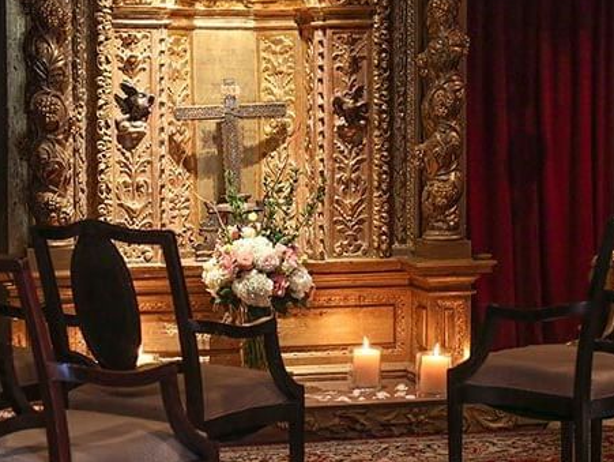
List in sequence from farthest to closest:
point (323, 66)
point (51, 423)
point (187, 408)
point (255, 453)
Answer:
point (323, 66)
point (255, 453)
point (187, 408)
point (51, 423)

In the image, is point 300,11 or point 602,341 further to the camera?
point 300,11

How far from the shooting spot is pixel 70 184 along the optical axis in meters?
6.25

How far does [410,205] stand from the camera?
22.3 feet

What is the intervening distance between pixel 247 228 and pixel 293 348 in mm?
916

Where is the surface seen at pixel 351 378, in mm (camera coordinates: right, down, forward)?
(176, 575, 6327)

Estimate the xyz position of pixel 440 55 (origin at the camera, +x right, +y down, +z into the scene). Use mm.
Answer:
(540, -711, 6503)

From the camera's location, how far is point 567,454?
513 cm

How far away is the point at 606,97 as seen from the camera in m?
7.43

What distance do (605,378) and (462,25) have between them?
2366mm

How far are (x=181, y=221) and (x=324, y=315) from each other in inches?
28.2

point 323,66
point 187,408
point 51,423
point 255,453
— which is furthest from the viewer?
point 323,66

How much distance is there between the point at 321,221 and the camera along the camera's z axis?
683cm

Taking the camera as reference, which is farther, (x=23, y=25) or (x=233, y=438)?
(x=23, y=25)

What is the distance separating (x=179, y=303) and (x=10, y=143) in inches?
104

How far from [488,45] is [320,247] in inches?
50.1

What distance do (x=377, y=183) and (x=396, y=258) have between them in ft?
1.08

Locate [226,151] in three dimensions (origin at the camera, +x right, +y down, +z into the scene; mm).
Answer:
(-336, -330, 6726)

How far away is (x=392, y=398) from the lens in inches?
246

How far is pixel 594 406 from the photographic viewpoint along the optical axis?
4.55 meters

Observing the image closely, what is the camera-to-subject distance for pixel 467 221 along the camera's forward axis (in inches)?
287

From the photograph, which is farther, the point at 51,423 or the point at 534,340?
the point at 534,340

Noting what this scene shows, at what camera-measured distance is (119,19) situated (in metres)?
6.50
